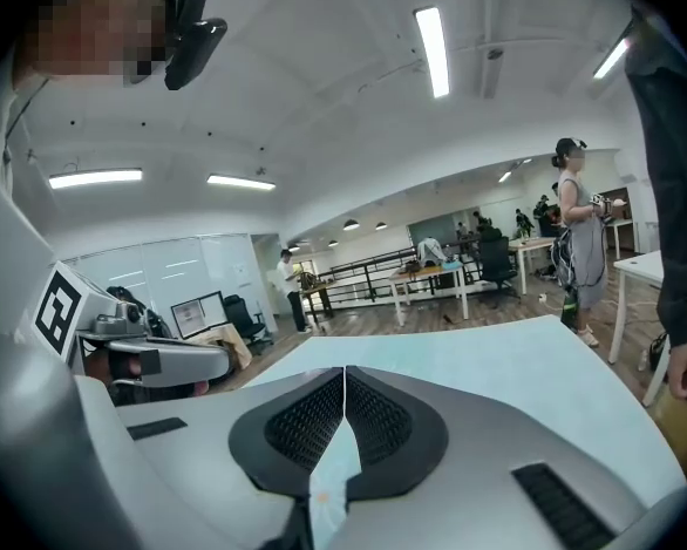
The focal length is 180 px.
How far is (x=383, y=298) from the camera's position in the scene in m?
3.668

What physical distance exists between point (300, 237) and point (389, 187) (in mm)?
2454

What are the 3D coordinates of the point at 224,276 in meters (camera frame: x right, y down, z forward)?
(-2.131, 0.014, 2.847)

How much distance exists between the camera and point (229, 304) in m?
2.678

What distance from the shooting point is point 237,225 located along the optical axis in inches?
125.30

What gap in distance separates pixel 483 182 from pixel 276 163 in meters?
4.918

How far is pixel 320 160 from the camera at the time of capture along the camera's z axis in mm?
3397

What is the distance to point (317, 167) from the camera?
3.461 m

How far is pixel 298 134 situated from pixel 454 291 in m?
3.890

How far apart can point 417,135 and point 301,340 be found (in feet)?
13.053

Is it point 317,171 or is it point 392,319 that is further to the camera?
point 317,171

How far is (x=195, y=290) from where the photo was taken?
237.8cm

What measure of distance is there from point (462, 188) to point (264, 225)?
16.441 feet

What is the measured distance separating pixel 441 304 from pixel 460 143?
8.786ft

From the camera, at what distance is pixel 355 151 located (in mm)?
3019

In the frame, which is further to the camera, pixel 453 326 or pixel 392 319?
pixel 392 319

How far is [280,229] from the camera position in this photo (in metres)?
4.108

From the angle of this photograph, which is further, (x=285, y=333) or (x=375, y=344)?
(x=285, y=333)

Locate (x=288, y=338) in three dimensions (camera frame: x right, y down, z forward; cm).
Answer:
(-97.0, 111.7, 296.4)

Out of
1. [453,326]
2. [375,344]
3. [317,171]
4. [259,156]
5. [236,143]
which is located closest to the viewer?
[375,344]

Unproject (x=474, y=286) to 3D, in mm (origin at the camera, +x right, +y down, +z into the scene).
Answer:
(2238, 195, 2600)

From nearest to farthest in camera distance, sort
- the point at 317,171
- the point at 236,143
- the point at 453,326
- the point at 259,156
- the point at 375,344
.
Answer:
1. the point at 375,344
2. the point at 453,326
3. the point at 236,143
4. the point at 259,156
5. the point at 317,171

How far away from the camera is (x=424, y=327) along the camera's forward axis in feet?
6.773
